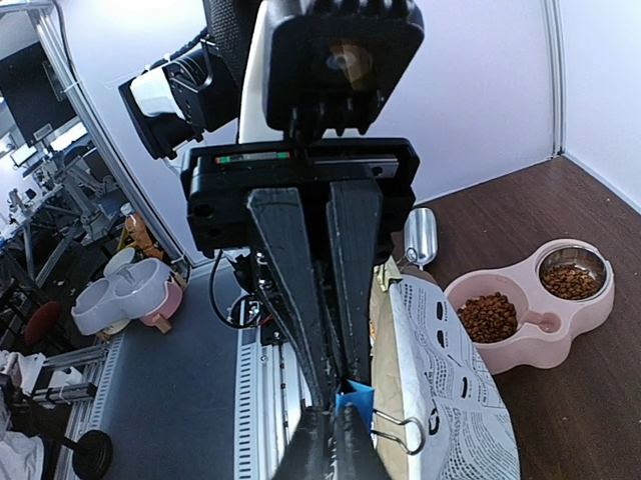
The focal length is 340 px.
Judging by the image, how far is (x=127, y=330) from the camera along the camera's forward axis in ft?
2.323

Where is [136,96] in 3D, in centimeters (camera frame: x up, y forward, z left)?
(17.6, 35.4, 23.6)

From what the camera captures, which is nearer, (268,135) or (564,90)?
(268,135)

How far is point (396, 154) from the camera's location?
0.146 meters

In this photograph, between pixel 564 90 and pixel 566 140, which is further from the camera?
pixel 566 140

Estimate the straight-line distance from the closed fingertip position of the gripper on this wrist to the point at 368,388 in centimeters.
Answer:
1.5

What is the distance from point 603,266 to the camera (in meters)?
0.388

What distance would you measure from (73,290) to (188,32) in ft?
10.513

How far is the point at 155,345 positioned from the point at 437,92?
0.804 metres

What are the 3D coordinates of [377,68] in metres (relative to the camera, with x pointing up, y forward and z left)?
(0.042, 0.076, -0.013)

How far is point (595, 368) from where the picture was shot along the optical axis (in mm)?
334

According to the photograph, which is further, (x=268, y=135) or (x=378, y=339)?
(x=378, y=339)

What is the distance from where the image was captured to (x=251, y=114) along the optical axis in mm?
126

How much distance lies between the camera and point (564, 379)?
346mm

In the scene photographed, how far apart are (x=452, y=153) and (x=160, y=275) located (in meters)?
0.706

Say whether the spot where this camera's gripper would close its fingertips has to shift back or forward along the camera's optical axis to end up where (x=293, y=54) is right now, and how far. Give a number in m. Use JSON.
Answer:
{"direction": "back", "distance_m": 0.023}

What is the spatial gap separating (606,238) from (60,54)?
1.109 m

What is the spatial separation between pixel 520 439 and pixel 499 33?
746mm

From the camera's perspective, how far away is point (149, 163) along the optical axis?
659 mm

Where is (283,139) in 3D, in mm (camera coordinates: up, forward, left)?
(40, 136, 17)

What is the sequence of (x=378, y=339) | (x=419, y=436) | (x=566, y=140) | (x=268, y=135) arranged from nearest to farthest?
(x=268, y=135) → (x=419, y=436) → (x=378, y=339) → (x=566, y=140)

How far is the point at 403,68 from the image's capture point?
0.252ft

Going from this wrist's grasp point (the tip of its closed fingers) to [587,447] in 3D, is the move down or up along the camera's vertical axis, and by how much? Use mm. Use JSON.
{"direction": "down", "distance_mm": 197}

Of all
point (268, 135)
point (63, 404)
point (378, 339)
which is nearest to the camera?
point (268, 135)

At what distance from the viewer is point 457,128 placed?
69.8cm

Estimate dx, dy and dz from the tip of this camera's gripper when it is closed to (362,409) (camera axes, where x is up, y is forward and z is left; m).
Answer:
(0.002, 0.002, -0.009)

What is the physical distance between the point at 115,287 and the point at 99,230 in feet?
2.126
